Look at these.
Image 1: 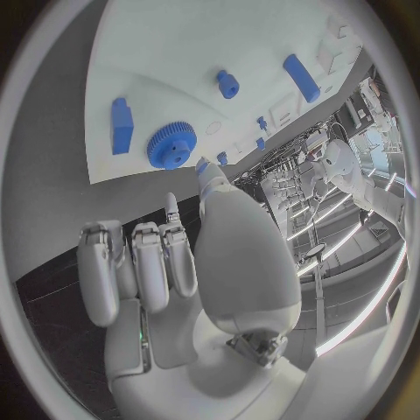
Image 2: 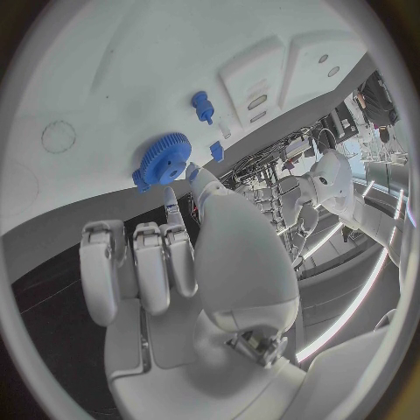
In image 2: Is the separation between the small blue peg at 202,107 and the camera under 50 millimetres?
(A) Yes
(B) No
B
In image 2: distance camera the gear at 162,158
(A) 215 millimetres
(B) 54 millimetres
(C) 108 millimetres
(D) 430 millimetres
C
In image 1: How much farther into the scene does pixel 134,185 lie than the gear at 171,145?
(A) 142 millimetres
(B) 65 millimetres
B
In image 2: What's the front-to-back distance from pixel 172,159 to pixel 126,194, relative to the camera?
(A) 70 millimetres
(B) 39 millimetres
A
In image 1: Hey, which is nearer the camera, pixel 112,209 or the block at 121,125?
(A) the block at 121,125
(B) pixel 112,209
A
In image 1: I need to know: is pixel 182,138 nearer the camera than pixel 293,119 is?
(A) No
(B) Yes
B
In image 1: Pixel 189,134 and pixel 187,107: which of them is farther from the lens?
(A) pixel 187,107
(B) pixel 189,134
B
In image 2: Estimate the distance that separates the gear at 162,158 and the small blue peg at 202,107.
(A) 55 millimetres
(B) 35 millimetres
A
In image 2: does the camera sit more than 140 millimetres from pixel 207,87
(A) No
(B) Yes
A
